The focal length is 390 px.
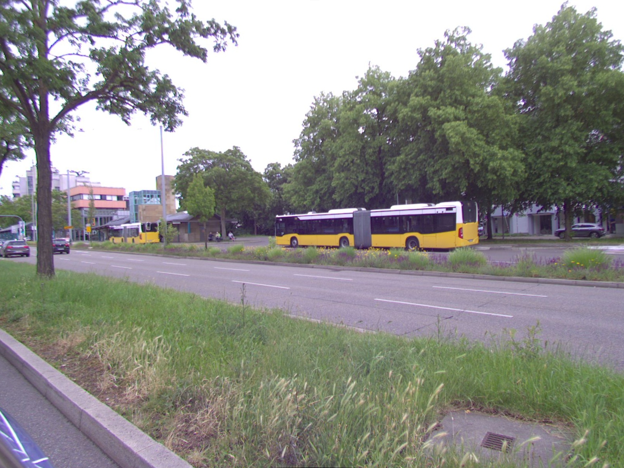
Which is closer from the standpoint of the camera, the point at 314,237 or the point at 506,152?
the point at 506,152

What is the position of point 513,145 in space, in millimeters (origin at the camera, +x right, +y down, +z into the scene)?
(13615, -5826, 26173)

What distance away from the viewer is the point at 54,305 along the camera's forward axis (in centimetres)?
652

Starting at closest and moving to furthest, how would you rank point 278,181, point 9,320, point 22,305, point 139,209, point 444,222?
point 9,320
point 22,305
point 444,222
point 139,209
point 278,181

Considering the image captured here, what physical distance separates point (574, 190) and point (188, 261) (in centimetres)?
2587

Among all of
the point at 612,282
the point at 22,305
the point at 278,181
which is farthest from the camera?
the point at 278,181

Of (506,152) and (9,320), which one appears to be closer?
(9,320)

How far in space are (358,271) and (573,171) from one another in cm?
1816

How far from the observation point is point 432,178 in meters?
27.2

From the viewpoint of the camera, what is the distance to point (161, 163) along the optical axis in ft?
113

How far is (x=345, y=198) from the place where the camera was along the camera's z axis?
36047mm

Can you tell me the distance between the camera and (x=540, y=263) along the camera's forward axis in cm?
1236

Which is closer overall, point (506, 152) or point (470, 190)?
point (506, 152)

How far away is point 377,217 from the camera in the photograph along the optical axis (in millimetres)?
27325

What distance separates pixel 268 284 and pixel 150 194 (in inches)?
2504

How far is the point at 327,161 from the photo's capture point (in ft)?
126

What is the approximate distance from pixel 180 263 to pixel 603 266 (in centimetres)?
2134

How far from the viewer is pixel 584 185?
24.5 meters

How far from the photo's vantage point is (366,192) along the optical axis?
3176 centimetres

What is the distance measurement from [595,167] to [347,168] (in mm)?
18423

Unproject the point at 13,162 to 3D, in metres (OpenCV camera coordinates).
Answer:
(-13.66, -3.19, 18.01)

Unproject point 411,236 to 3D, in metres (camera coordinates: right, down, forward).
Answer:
(6.53, 0.15, 25.48)

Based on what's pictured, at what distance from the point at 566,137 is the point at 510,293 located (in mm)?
20144
